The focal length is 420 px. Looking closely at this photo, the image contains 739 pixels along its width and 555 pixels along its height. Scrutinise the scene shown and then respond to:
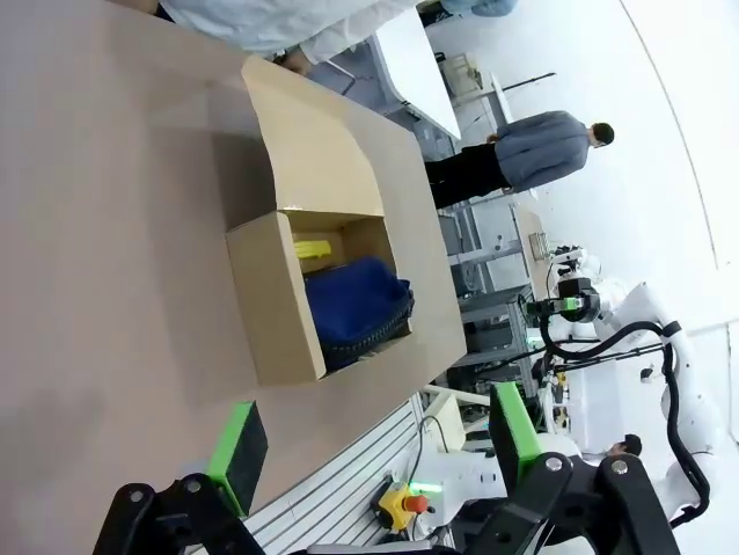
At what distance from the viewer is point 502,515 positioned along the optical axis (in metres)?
0.079

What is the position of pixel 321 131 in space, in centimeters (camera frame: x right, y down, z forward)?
(-6.5, -19.8, 54.4)

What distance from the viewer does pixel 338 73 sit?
8.121ft

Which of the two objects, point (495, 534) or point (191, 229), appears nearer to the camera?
point (495, 534)

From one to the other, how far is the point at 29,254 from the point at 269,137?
27.4 centimetres

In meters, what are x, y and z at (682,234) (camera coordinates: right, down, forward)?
(2.913, -0.411, 3.127)

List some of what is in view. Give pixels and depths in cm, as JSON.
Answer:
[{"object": "yellow knife", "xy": [309, 248], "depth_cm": 58.3}, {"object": "box", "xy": [271, 311], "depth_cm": 43.9}, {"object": "pencil case", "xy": [352, 302], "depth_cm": 51.6}]

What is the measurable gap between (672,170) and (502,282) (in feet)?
6.650

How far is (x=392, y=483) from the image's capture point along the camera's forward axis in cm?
82.9

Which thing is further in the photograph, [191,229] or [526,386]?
[526,386]

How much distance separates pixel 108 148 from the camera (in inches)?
13.49

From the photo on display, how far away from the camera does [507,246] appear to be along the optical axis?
2650mm

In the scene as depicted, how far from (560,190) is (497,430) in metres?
4.160

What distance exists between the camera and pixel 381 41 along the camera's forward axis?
3.460ft

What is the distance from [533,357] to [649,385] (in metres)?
1.077

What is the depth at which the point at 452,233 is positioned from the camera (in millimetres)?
3925

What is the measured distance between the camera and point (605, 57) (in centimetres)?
334.1

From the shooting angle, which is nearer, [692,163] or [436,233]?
[436,233]
